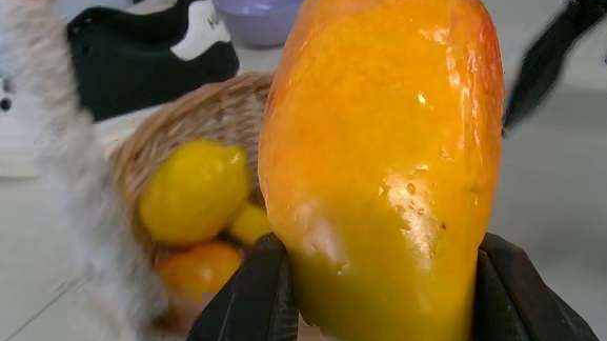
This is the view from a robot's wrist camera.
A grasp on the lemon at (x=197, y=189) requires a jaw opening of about 55 millimeters.
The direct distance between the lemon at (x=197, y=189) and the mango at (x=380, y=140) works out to 206 millimeters.
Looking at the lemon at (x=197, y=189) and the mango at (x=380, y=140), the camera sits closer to the mango.
